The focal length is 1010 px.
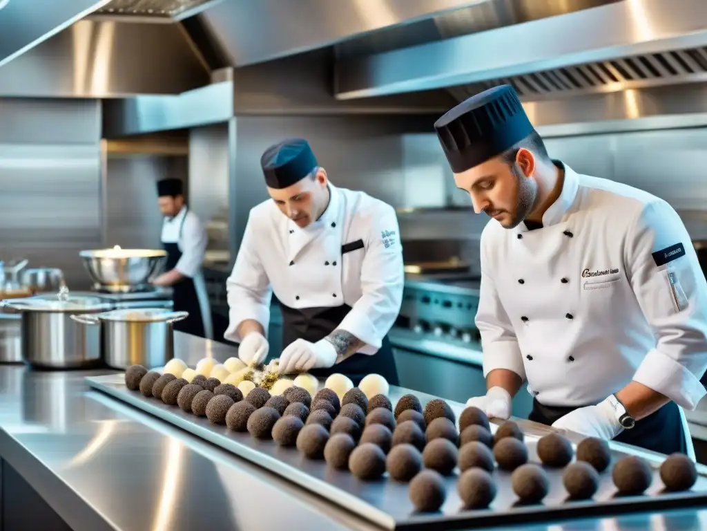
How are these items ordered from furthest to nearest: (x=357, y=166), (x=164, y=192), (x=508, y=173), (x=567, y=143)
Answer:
(x=164, y=192), (x=357, y=166), (x=567, y=143), (x=508, y=173)

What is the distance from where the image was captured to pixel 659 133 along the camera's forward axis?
13.2 feet

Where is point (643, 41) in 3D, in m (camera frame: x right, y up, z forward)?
(0.84, 0.65, 2.92)

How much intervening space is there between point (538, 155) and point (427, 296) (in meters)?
2.63

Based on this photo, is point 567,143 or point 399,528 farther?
point 567,143

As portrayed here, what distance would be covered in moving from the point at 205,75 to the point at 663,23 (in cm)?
338

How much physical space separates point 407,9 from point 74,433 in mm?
1785

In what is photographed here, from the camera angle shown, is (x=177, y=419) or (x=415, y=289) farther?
(x=415, y=289)

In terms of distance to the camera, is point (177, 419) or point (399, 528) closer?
point (399, 528)

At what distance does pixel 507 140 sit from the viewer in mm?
2152

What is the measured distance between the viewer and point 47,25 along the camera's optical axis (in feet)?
8.52

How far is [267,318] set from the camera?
3496mm

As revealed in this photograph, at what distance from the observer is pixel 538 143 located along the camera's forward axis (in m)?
2.27

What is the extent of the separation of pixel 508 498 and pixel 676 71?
2.54 metres

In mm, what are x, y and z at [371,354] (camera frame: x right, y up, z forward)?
(57, -289, 3275)

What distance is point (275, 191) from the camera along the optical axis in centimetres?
308

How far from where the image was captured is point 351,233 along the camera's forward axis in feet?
11.1

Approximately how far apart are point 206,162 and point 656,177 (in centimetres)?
333

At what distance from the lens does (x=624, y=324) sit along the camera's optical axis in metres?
2.32

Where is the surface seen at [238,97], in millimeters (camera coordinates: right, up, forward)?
(-587, 859, 5137)

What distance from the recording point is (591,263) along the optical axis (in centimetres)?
229

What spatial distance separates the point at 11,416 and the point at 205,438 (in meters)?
0.65

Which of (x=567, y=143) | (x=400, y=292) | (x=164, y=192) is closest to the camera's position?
(x=400, y=292)
